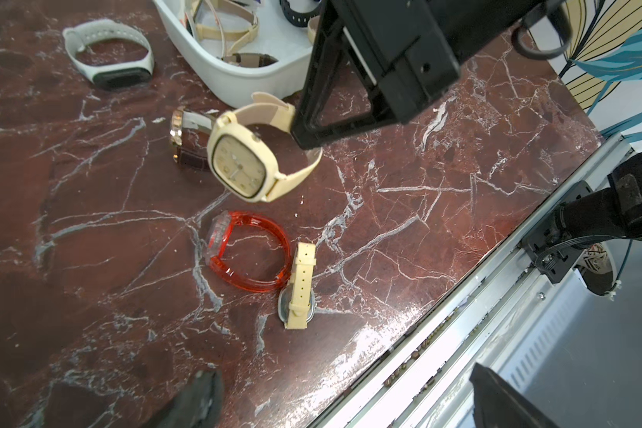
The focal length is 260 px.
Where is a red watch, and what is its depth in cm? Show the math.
Pixel: (226, 220)
Endpoints: (238, 287), (261, 215)
Span in the image = sqrt((261 - 238)^2 + (287 - 215)^2) = 76 px
Physical span: about 6.8 cm
Depth = focal length * physical span / span in the image = 260 * 6.8 / 76 = 23.3 cm
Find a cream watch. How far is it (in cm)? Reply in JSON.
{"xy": [241, 159], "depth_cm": 13.2}
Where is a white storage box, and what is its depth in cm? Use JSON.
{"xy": [282, 41], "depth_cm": 32.9}
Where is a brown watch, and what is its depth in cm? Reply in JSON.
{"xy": [197, 122], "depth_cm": 25.5}
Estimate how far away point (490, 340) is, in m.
0.302
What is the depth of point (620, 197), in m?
0.307
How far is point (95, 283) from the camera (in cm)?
20.7
